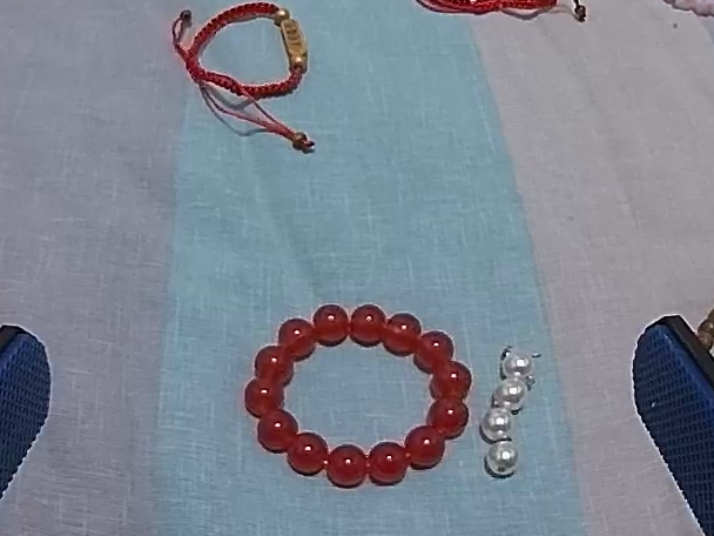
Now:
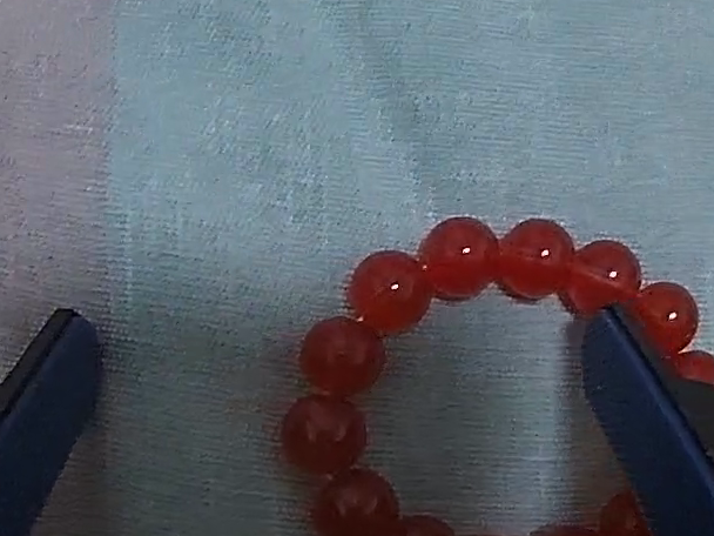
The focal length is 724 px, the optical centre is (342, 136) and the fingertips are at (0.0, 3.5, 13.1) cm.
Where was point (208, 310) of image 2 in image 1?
[212, 341]
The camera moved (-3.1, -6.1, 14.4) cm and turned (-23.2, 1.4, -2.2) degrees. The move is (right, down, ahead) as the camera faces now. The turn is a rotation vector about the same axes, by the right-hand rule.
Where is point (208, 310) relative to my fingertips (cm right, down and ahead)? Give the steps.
Match in image 1: (212, 341)
Lens distortion: small
Without the rotation = (212, 341) rotated by (23.2, -1.4, 2.2) degrees = (195, 37)
Parallax in y = 37 − 310 = -273 px
Pixels from centre = 37 − 136 = -99 px
Depth = (focal length × move down − pixels from centre × move ahead) ÷ parallax = (724 × (-6.1) − (-99) × 14.4) ÷ (-273) = (-4416.4 − (-1425.6)) ÷ (-273) = -2990.8 ÷ (-273) = 11.0 cm
Right of the camera = (x − centre x) × depth ÷ focal length = (208 − 342) × 11.0 ÷ 724 = -2.0 cm
Down from the camera = (y − centre y) × depth ÷ focal length = (310 − 136) × 11.0 ÷ 724 = 2.6 cm
Offset = (right, down, depth) − fingertips = (-2.0, 2.6, 11.0) − (0.0, 3.5, 13.1) = (-2.0, -0.9, -2.1) cm
Between the fingers? maybe
